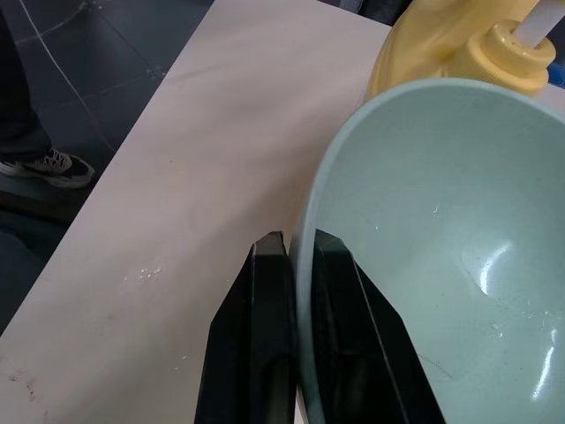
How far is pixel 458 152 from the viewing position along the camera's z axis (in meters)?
0.126

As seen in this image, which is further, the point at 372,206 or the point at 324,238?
the point at 372,206

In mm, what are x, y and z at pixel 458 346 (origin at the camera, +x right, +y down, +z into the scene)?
(69, 51, 131)

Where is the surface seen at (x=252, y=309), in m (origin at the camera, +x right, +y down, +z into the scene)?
(-0.005, 0.018, 0.064)

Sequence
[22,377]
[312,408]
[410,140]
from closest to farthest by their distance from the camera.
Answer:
[312,408] → [410,140] → [22,377]

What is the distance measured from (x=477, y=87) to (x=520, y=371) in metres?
0.107

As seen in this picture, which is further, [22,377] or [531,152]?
[22,377]

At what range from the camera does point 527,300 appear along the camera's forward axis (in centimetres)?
13.8

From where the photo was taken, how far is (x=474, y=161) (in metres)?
0.129

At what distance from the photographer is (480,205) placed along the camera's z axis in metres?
0.137

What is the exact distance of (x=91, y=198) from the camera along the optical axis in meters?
0.238

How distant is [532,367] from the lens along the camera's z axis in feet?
0.433

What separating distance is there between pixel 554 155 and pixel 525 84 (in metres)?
0.029

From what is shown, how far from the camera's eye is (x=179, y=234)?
0.245 m

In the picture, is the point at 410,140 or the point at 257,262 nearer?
the point at 257,262

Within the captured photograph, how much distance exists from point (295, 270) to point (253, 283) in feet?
0.033

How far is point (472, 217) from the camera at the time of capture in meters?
0.138

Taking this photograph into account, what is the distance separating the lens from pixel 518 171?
0.427 feet

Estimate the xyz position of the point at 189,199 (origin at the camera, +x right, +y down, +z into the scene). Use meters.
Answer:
(-0.067, -0.009, 0.262)

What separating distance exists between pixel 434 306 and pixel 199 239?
0.162 metres

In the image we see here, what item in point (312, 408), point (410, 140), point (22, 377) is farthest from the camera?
point (22, 377)

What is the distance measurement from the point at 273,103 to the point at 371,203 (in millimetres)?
238

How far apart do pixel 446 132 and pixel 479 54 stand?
0.091 ft
